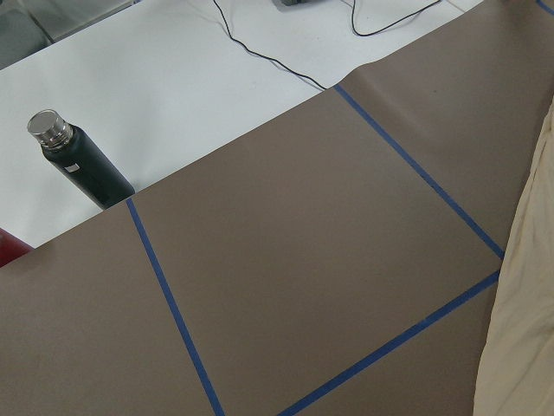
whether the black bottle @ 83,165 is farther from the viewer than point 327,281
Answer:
yes
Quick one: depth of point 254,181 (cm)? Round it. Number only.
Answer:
63
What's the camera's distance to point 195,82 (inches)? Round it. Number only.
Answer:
36
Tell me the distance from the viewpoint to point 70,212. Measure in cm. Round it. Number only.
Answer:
79
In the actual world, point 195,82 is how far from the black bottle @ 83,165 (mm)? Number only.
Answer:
373
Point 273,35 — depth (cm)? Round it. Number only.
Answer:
95
